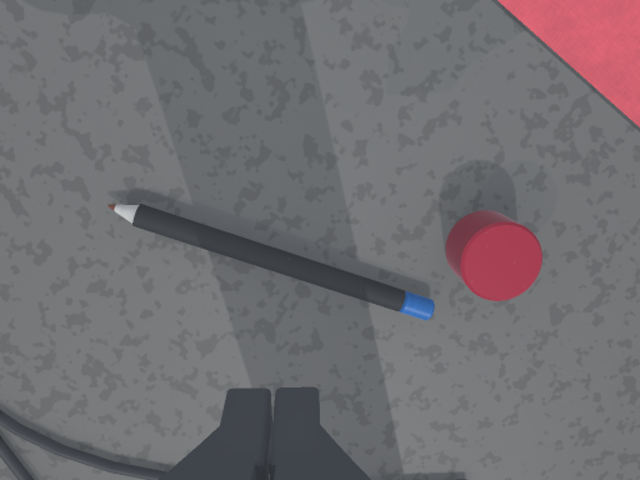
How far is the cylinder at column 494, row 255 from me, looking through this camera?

19.2 cm.

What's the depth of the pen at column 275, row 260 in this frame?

20.3 cm.

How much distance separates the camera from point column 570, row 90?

20.1 cm.

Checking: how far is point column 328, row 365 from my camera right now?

22.4 cm.

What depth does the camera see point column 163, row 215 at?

19.8 cm.

